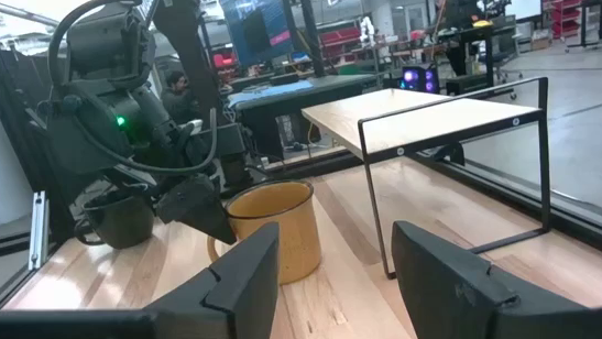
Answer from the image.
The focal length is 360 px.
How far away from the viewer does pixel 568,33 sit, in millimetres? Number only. 4910
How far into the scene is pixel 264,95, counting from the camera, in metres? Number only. 1.177
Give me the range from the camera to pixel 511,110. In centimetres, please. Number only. 38.6
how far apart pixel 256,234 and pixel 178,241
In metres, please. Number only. 0.552
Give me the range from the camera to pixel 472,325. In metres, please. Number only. 0.064
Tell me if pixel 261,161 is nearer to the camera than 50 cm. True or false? false
